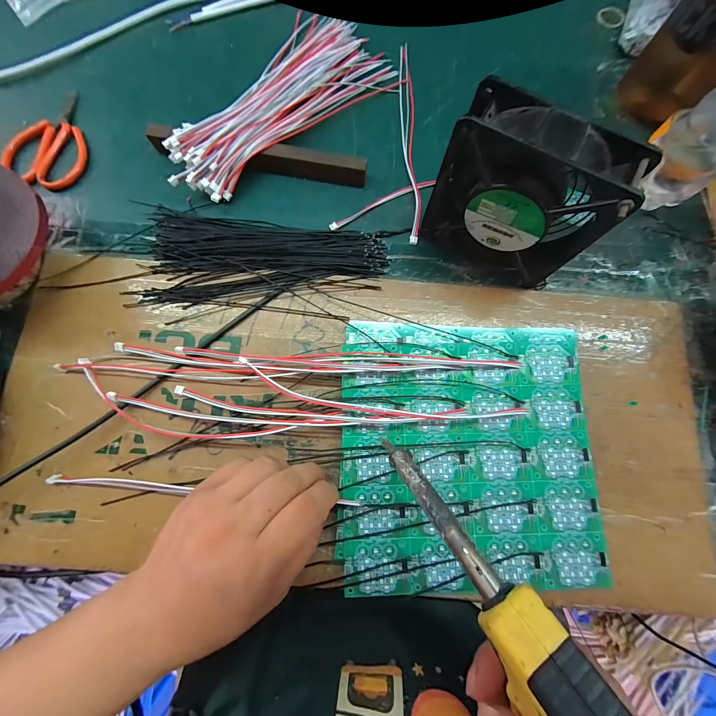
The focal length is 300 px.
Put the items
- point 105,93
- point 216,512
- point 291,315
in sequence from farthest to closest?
point 105,93 → point 291,315 → point 216,512

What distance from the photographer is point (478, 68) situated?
0.34m

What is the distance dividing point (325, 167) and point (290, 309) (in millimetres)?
145

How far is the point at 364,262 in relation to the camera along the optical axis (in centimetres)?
27.7

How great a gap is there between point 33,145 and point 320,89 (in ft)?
0.99

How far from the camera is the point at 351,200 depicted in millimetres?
306

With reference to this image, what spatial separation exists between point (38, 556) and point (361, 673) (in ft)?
0.85

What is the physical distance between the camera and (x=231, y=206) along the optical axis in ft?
0.99

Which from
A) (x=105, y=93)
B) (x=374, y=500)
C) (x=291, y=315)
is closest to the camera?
(x=374, y=500)

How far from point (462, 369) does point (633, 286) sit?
198 millimetres

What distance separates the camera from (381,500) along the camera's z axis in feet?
0.77

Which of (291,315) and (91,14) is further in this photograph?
(91,14)

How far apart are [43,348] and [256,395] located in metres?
0.20

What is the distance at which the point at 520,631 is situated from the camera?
0.13 metres

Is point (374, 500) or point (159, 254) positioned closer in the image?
point (374, 500)

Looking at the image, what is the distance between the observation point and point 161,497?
9.54 inches

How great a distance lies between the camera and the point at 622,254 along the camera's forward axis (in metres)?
0.30

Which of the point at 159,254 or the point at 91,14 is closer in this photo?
the point at 159,254

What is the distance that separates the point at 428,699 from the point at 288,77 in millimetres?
557

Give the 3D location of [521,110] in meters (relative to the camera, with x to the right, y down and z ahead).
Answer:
(0.104, -0.158, 0.192)

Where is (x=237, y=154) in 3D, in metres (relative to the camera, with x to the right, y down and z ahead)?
(-0.116, -0.195, 0.290)

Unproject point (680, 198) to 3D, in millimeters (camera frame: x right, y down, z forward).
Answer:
(314, -155, 294)

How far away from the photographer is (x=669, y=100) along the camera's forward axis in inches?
12.22
